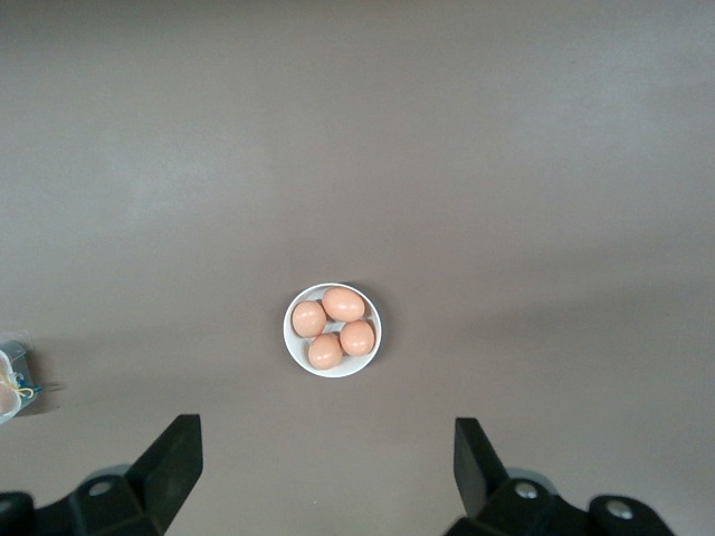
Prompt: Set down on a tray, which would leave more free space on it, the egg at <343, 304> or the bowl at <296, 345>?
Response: The egg.

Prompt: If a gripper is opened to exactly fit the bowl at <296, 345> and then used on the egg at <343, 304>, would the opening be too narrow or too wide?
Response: Too wide.

